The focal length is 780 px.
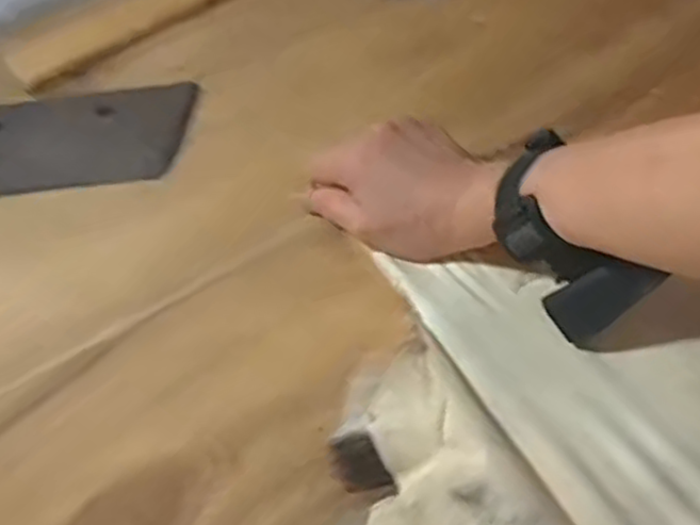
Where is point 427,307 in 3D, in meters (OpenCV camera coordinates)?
(0.047, 0.027, 0.466)

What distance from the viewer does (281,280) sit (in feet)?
1.65

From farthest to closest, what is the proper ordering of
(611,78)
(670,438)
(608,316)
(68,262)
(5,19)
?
(5,19) > (611,78) > (68,262) > (608,316) > (670,438)

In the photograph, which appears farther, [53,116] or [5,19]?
[5,19]

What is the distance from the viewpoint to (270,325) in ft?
1.59

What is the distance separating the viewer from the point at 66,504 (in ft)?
1.42

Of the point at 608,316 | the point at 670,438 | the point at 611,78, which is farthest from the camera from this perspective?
the point at 611,78

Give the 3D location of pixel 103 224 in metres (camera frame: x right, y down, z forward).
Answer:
(-0.169, -0.026, 0.545)

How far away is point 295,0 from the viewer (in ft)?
2.15

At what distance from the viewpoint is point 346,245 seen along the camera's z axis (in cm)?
50.5

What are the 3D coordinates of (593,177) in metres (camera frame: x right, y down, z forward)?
(0.114, -0.040, 0.360)

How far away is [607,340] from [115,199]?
1.130 feet

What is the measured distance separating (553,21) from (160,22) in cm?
32.6

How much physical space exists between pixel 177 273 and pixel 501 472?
10.00 inches

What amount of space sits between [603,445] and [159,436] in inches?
9.61

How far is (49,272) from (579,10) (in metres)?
0.45

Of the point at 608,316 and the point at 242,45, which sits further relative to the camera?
the point at 242,45

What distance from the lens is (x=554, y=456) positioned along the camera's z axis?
1.307 feet

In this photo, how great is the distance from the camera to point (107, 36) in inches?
25.74

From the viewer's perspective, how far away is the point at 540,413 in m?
0.41

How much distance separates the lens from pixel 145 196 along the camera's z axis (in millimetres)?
557

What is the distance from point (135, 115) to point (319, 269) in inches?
8.13

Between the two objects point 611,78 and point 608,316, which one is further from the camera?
point 611,78
